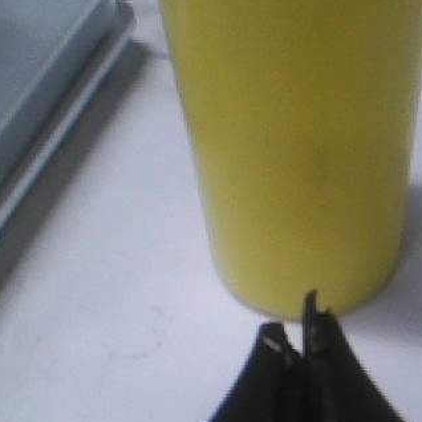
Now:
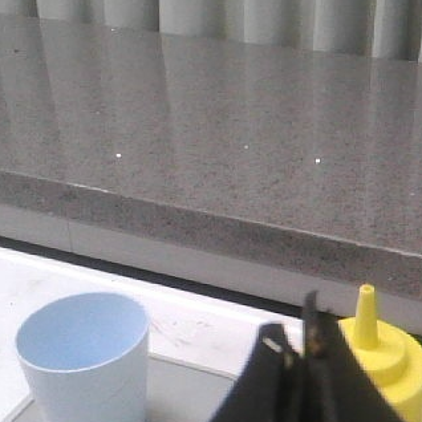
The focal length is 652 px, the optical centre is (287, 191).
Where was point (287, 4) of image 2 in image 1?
out of view
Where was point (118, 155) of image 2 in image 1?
out of view
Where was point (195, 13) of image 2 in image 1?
out of view
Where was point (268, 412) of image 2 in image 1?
on the gripper
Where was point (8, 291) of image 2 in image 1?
out of view
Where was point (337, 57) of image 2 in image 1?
out of view
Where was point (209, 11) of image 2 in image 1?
out of view
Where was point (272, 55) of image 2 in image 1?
out of view
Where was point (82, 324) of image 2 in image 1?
out of view
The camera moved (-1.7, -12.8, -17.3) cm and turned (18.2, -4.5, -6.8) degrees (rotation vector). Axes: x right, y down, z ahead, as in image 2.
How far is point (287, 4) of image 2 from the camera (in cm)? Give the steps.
Same point in image 1: out of view, so can't triangulate
Estimated depth ≈ 119.7 cm
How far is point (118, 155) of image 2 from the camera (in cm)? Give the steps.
Same point in image 1: out of view, so can't triangulate
Estimated depth ≈ 69.8 cm
